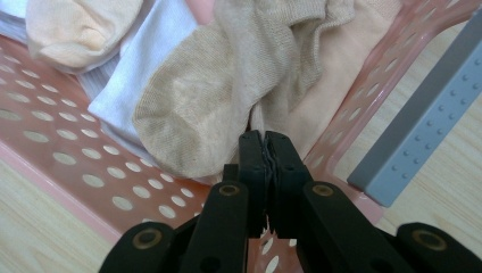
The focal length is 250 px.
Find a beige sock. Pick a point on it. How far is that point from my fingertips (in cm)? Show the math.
Where the fingertips would meet: pixel (260, 150), depth: about 11.2 cm
Beige sock: pixel (199, 74), depth: about 14.2 cm
Ahead = object depth - fingertip depth = 14.2 - 11.2 = 3.0 cm
Right of the fingertips: about -3.2 cm
Down from the fingertips: about -4.2 cm
Straight-line distance = sqrt(ahead^2 + right^2 + down^2) = sqrt(3.0^2 + (-3.2)^2 + (-4.2)^2) = 6.1 cm
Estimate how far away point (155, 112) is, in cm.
13.1
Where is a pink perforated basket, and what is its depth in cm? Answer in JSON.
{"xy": [114, 190], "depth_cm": 10.3}
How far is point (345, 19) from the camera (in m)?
0.147
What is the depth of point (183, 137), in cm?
13.5
